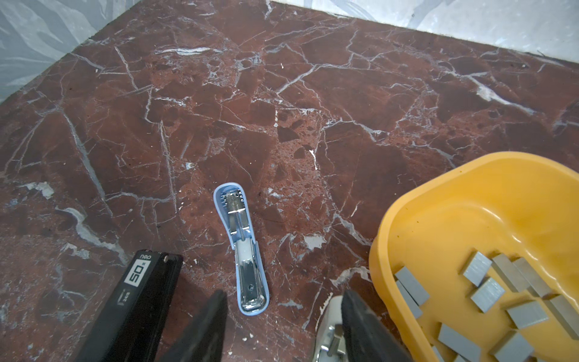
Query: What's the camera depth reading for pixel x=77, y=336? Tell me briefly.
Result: The depth is 18.5 centimetres.
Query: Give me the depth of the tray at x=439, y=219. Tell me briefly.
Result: Somewhere near 20.1 centimetres.
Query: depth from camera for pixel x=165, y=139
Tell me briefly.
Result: Maybe 27.6 centimetres.
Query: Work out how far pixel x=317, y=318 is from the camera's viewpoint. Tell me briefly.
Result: Maybe 17.7 centimetres.
